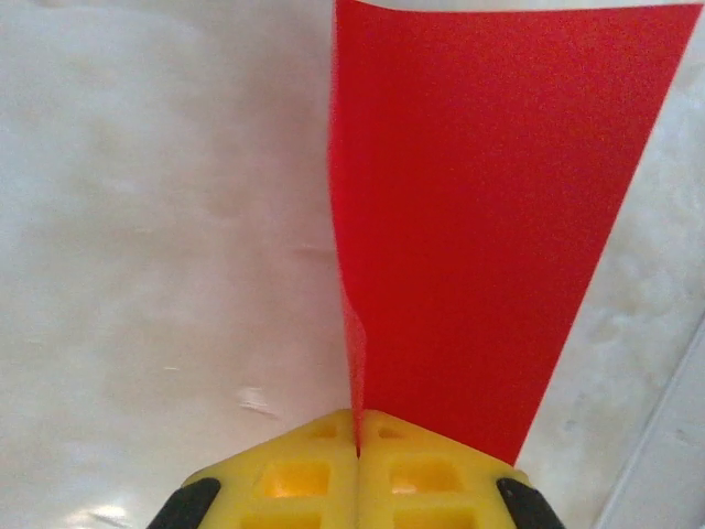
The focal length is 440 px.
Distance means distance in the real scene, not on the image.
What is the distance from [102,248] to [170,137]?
0.03 meters

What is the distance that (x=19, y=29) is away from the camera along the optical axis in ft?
0.29

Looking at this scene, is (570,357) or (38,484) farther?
(570,357)

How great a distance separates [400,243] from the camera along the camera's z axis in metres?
0.11

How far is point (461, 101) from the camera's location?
0.10m

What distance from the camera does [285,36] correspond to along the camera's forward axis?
12.1 cm

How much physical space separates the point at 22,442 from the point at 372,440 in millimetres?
77

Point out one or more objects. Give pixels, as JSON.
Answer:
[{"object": "paper plane", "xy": [485, 220]}]

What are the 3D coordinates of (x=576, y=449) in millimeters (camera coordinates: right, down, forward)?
(112, 90, 214)

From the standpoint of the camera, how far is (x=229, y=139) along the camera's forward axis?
0.11 metres

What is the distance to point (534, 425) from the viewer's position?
0.19 metres

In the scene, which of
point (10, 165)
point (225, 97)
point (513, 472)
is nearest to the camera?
point (513, 472)

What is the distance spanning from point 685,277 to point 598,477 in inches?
5.71

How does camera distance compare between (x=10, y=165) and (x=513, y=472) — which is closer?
(x=513, y=472)

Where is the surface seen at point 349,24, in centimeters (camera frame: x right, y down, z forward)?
(-0.1, -6.5, 11.4)

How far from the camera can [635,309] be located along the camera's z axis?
242mm

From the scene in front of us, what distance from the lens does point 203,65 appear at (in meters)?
0.11
